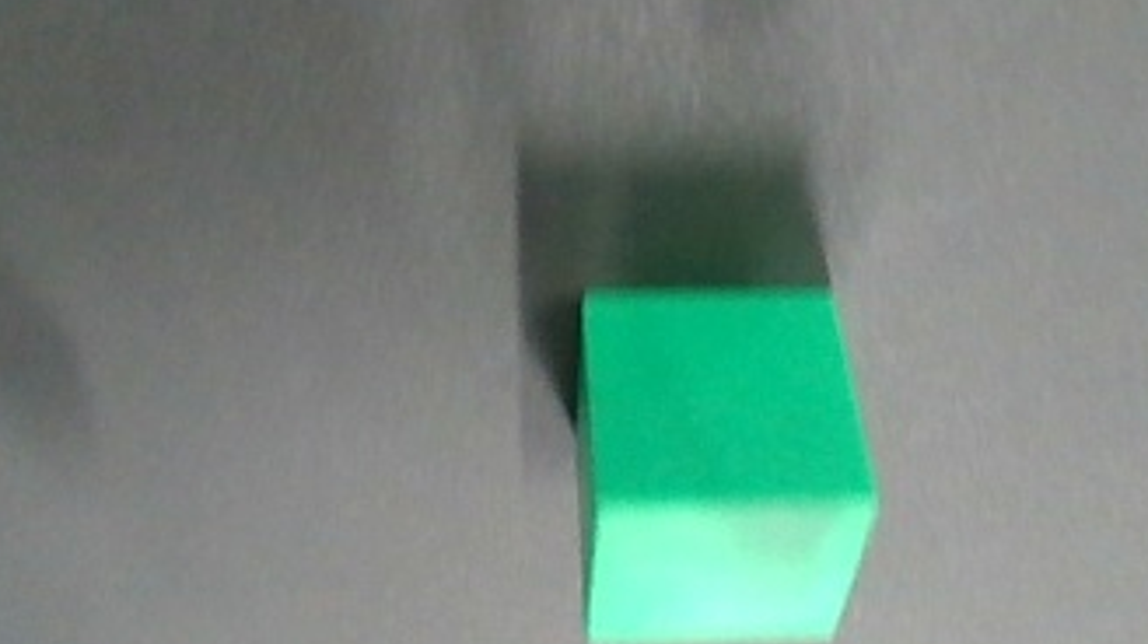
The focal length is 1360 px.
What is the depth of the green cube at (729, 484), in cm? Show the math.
Real size ≈ 4.8 cm
Endpoints: (726, 293), (732, 643)
Apparent size = √((732 − 726)² + (643 − 293)²) = 350 px
Depth = focal length × real size ÷ apparent size = 1360 × 4.8 ÷ 350 = 18.7 cm
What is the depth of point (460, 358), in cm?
19.8
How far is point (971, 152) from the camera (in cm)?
17.3
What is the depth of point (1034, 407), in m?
0.21
